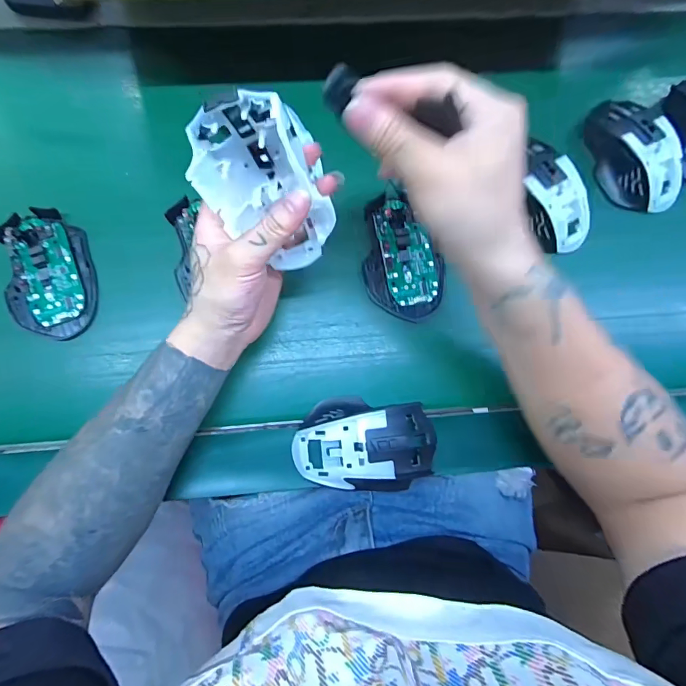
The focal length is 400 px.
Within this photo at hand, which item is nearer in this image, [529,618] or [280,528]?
[529,618]

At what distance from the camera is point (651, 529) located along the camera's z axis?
0.918 feet

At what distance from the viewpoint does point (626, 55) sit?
51.4cm

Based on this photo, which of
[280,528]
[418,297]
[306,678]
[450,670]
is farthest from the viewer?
[280,528]

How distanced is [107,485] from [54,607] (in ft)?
0.263

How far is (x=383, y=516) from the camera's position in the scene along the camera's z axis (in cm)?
46.5

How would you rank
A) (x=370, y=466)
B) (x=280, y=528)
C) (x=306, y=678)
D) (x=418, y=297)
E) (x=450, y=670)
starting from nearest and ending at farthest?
(x=306, y=678) → (x=450, y=670) → (x=370, y=466) → (x=418, y=297) → (x=280, y=528)

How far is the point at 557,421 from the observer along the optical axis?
0.968 ft

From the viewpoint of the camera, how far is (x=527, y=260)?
0.780ft

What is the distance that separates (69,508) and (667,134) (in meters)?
0.573

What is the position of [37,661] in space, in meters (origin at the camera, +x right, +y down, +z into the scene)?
(-0.166, 0.171, 0.216)

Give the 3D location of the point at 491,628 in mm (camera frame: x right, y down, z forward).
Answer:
(94, 182, 281)

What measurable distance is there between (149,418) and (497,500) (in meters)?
0.392

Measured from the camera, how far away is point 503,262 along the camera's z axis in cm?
23.4

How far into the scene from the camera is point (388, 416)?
335 mm

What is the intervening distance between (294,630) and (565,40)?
2.242ft

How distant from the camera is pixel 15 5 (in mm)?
354

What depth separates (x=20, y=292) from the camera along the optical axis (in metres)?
0.326

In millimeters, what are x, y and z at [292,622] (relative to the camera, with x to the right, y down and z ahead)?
(-34, 177, 267)

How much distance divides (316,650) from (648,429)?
246 mm

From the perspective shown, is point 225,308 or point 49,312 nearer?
point 225,308

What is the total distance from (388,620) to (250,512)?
22.1cm
